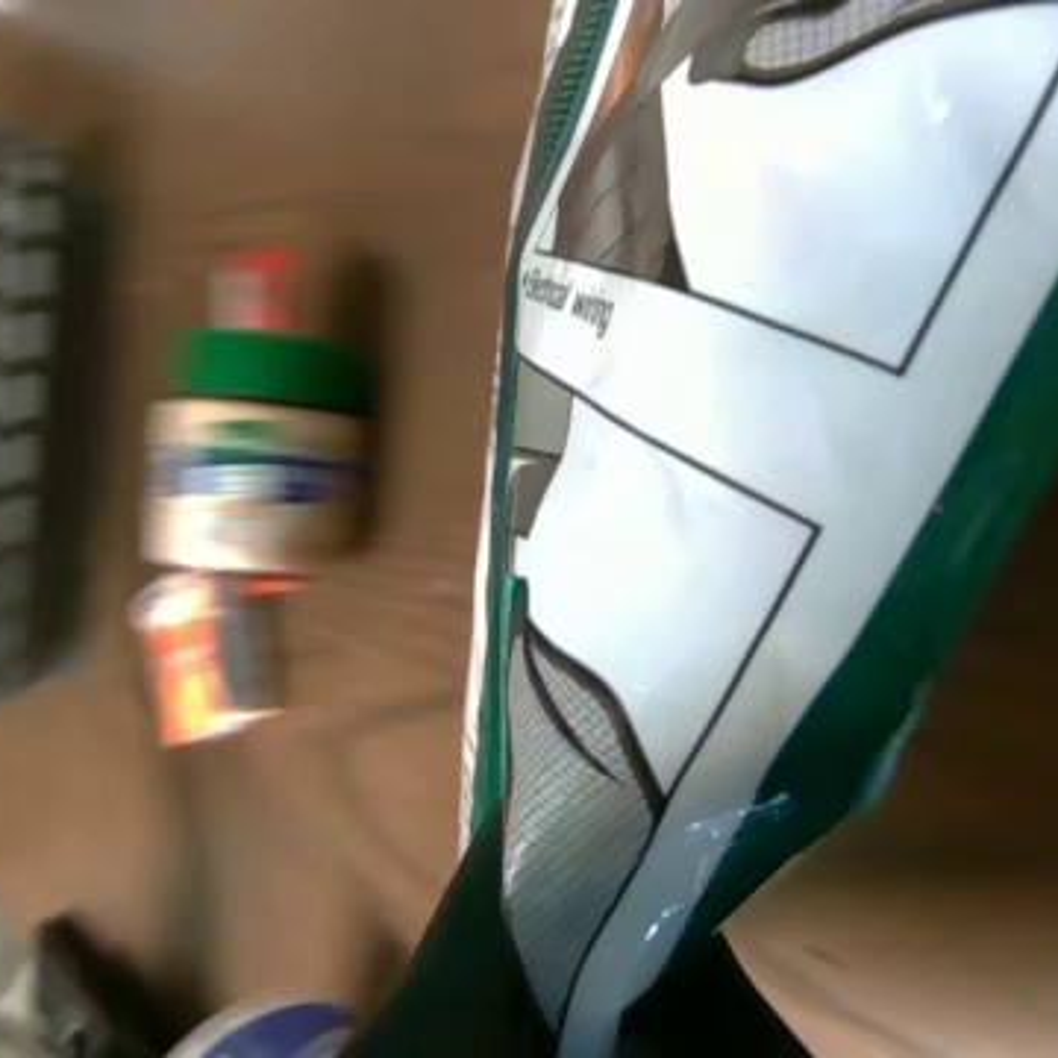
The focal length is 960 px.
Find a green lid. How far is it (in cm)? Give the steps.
Position in the image: (236, 365)
Endpoints: (180, 358), (370, 379)
Apparent span = √((370 - 180)² + (379 - 358)²) = 191 px
Real span ≈ 6.5 cm
Distance = focal length × real span / apparent span = 960 × 6.5 / 191 = 32.7 cm
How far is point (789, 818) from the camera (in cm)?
6.6
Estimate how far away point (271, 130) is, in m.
0.429
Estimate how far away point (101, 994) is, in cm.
51.9
